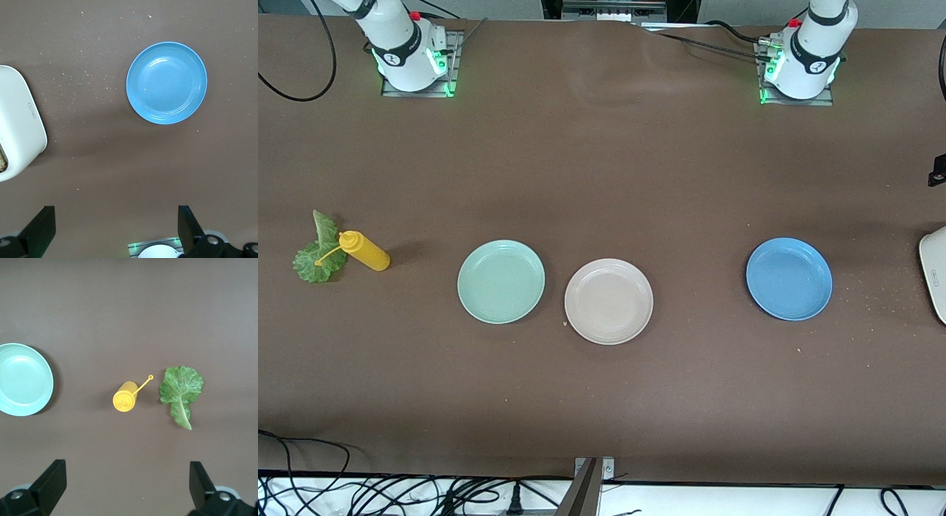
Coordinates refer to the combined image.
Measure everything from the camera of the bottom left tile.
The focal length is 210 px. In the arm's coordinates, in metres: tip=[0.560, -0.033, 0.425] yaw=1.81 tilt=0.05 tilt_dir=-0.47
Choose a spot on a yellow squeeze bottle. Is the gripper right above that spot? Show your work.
Yellow squeeze bottle: pixel (125, 396)
Spot straight below the gripper: (142, 387)
Error right in the image ≈ -0.033 m
Error up in the image ≈ 0.003 m
Image right, in the arm's axes = (cos(yaw), sin(yaw)) = (cos(1.81), sin(1.81)) = (-0.237, 0.972)
Image up, in the arm's axes = (-sin(yaw), cos(yaw)) = (-0.972, -0.237)
Move = error right × image right + error up × image up = -0.033 × (-0.237, 0.972) + 0.003 × (-0.972, -0.237) = (0.005, -0.033) m
Goal = tip + move = (0.560, -0.033) + (0.005, -0.033) = (0.565, -0.066) m
Length of the move = √(0.005² + (-0.033)²) = 0.033 m
Lined up (within 0.02 m)? 0.033 ≥ 0.02, so no
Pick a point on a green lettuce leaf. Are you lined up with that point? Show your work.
Green lettuce leaf: pixel (180, 389)
Spot straight below the gripper: (142, 387)
Error right in the image ≈ 0.101 m
Error up in the image ≈ -0.002 m
Image right, in the arm's axes = (cos(yaw), sin(yaw)) = (cos(1.81), sin(1.81)) = (-0.237, 0.972)
Image up, in the arm's axes = (-sin(yaw), cos(yaw)) = (-0.972, -0.237)
Move = error right × image right + error up × image up = 0.101 × (-0.237, 0.972) + (-0.002) × (-0.972, -0.237) = (-0.022, 0.099) m
Goal = tip + move = (0.560, -0.033) + (-0.022, 0.099) = (0.538, 0.066) m
Length of the move = √((-0.022)² + 0.099²) = 0.101 m
Lined up (within 0.02 m)? 0.101 ≥ 0.02, so no
